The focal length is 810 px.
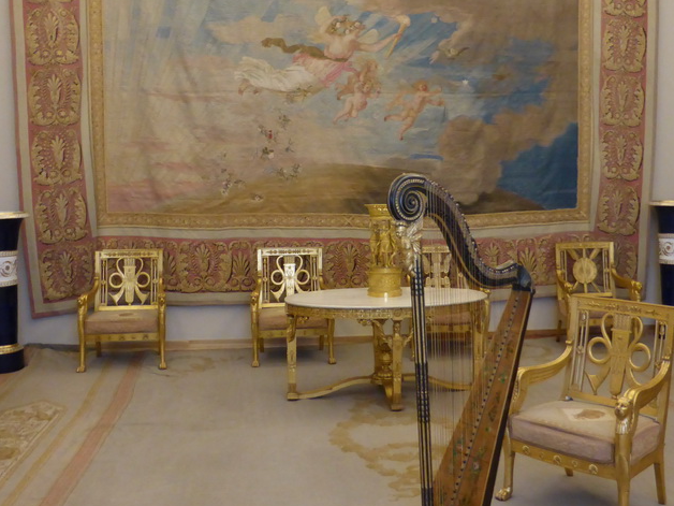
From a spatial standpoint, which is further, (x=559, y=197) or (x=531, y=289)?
(x=559, y=197)

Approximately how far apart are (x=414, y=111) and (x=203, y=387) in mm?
3025

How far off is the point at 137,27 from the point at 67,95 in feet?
2.71

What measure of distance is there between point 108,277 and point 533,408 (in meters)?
4.52

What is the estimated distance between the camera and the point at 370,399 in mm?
5668

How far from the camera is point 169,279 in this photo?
283 inches

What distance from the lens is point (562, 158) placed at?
7359 millimetres

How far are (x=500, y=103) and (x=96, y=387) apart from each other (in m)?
4.16

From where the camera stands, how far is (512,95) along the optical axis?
7276 mm

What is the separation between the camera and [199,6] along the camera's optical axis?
22.9 feet

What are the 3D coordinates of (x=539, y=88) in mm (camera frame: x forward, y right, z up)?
(7283, 1855, 1506)

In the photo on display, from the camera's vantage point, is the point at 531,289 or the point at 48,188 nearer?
the point at 531,289

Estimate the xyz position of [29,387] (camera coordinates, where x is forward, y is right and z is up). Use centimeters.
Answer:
(613, -223, -97)

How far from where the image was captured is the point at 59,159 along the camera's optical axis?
7.03 metres

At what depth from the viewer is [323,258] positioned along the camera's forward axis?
7.23 metres

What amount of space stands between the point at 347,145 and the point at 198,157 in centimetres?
130

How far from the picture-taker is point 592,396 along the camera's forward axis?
12.7 feet

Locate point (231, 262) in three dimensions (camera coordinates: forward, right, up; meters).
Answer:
(7.20, -0.92, -0.08)

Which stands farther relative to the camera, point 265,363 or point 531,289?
point 265,363

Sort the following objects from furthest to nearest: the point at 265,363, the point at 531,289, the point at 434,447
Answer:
the point at 265,363
the point at 434,447
the point at 531,289

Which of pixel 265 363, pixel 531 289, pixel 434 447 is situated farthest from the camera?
pixel 265 363

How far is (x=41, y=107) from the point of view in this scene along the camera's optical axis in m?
6.97

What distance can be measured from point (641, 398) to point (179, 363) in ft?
14.3
